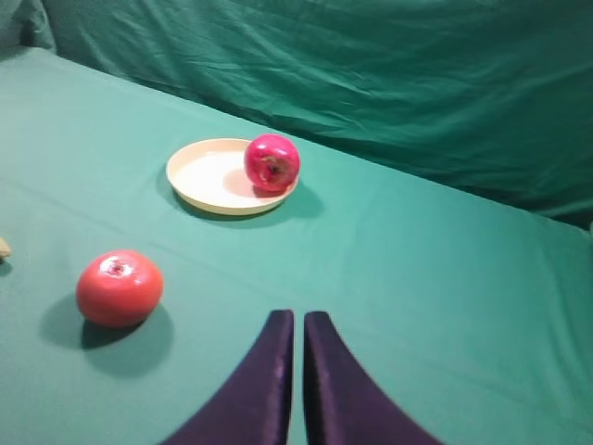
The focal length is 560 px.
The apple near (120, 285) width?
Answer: Approximately 7.3 cm
